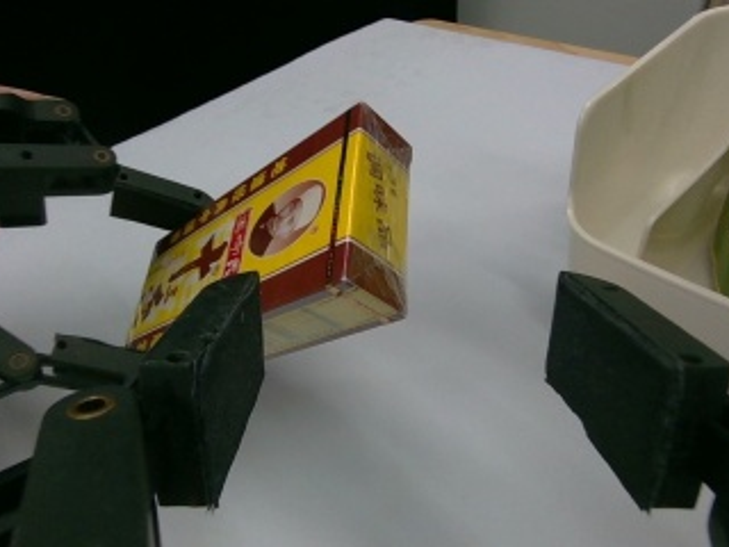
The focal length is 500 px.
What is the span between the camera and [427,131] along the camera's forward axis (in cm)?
36.7

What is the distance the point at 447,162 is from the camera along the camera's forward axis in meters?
0.334

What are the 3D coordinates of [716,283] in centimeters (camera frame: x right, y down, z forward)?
(15.7, 0.5, 21.9)

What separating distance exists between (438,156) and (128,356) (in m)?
0.248

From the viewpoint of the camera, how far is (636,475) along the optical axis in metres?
0.074

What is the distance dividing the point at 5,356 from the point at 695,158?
0.321 metres

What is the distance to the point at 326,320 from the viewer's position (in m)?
0.127

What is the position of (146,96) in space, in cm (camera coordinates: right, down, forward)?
(-57.8, -46.9, 130.4)

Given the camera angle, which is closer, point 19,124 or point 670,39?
point 19,124

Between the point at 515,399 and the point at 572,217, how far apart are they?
0.078m

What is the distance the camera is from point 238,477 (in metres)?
0.197

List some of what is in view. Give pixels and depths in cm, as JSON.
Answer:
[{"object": "box", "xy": [281, 256], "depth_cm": 13.3}]

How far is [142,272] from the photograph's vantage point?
0.298m

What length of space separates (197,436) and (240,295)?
26mm

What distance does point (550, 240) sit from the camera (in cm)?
26.6

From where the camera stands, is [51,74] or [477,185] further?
[51,74]

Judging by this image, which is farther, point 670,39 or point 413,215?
point 413,215

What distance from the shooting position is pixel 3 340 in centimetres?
14.1
